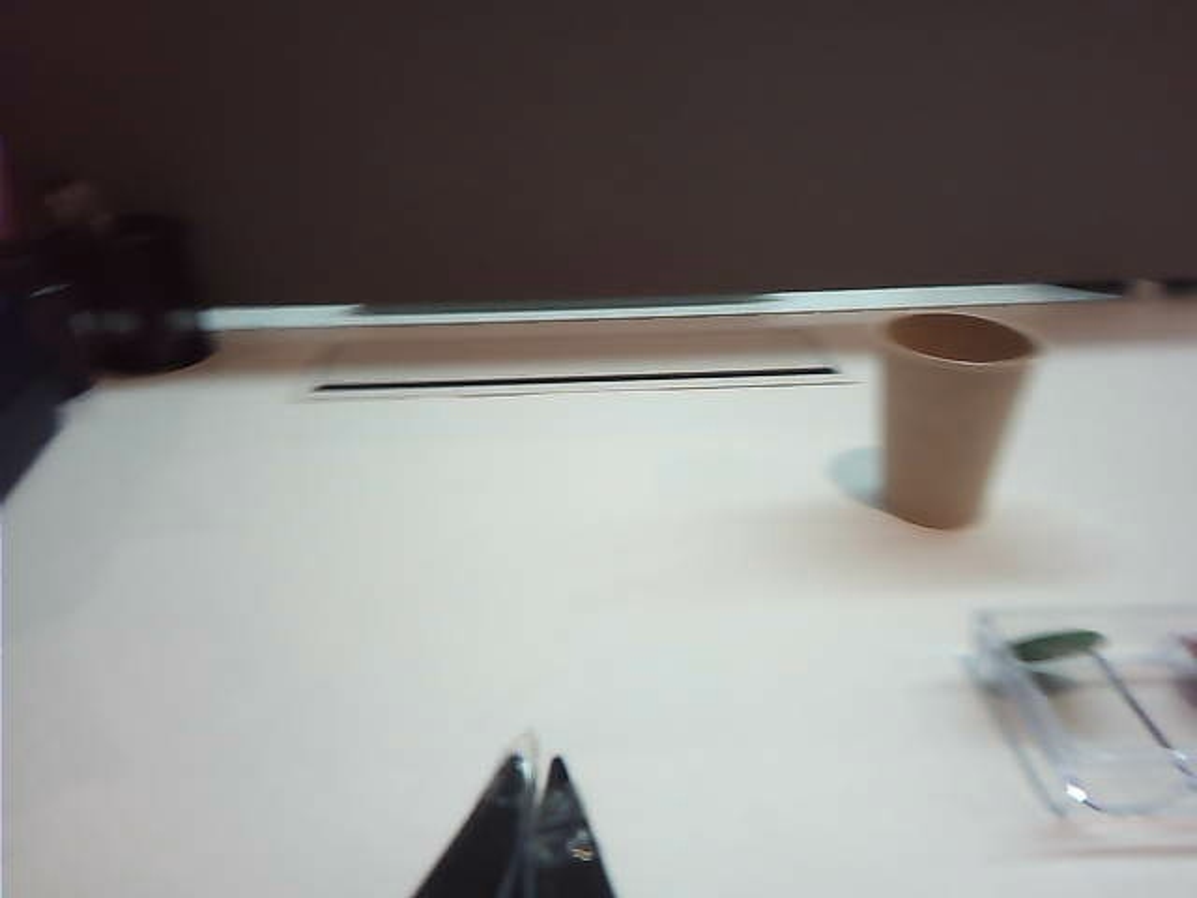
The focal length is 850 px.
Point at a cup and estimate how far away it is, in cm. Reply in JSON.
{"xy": [954, 365], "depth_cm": 37.2}
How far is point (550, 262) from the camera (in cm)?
68.2
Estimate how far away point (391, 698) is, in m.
0.323
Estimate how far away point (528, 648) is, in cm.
34.7
